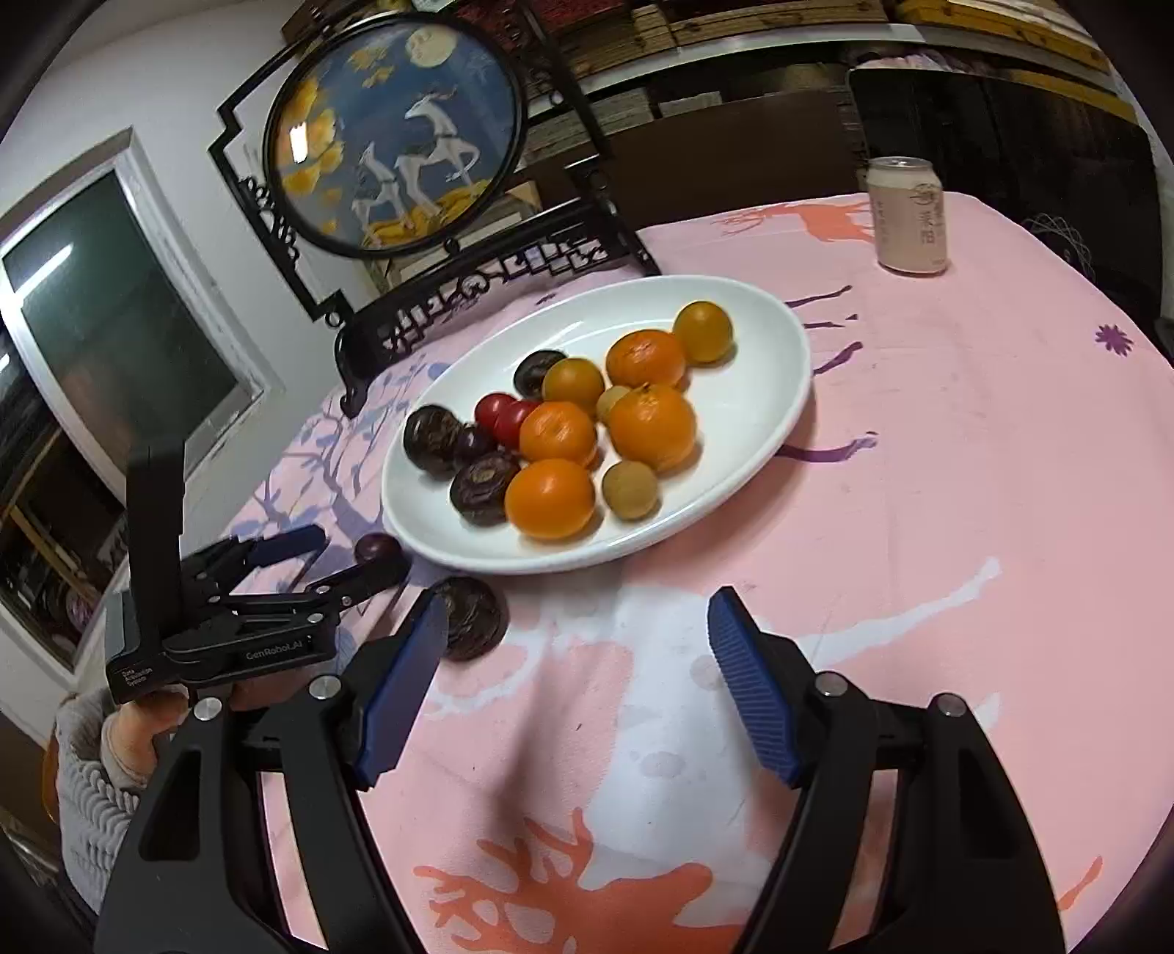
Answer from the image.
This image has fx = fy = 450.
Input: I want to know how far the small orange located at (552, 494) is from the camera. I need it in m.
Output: 0.186
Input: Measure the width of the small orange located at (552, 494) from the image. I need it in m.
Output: 0.039
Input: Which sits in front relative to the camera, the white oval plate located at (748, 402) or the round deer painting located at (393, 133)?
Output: white oval plate
